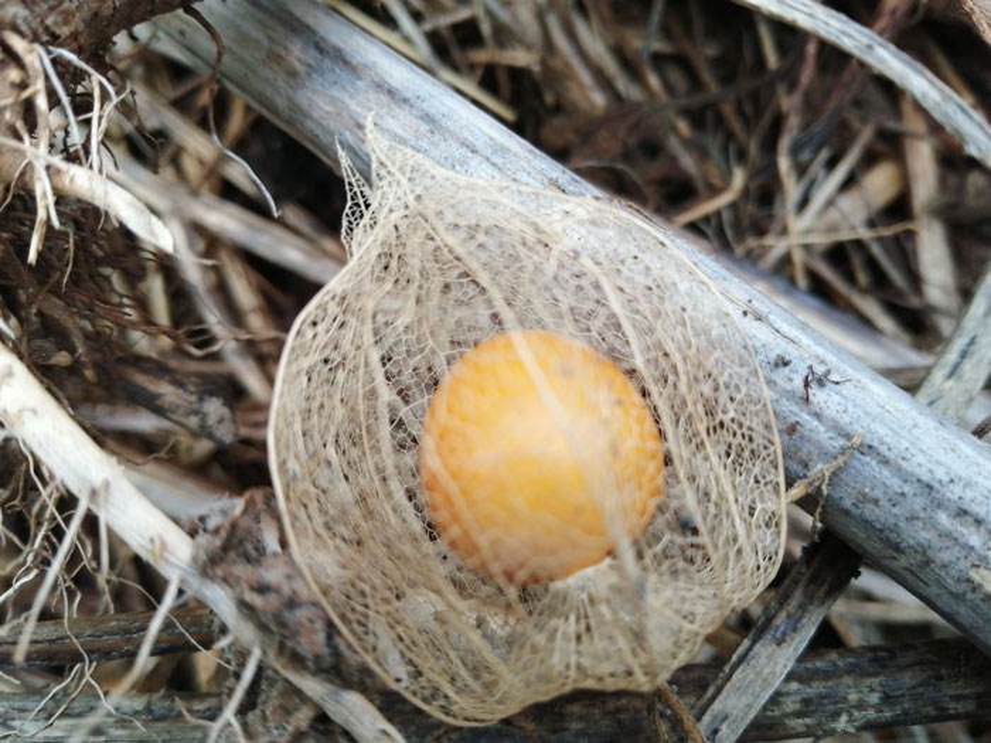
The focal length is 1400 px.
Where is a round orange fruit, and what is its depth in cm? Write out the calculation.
Location: (537, 457)
Edges: (525, 330), (551, 579)
Size in the image = √((551 - 525)² + (579 - 330)²) = 250 px
Physical size ≈ 1.3 cm
Depth = focal length · physical size / size in the image = 1400 · 1.3 / 250 = 7.3 cm
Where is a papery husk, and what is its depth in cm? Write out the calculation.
Location: (388, 387)
Edges: (371, 132), (626, 688)
Size in the image = √((626 - 371)² + (688 - 132)²) = 612 px
Physical size ≈ 3.4 cm
Depth = focal length · physical size / size in the image = 1400 · 3.4 / 612 = 7.8 cm
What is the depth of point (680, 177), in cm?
10.4
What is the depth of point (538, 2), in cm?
10.3
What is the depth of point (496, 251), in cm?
8.0
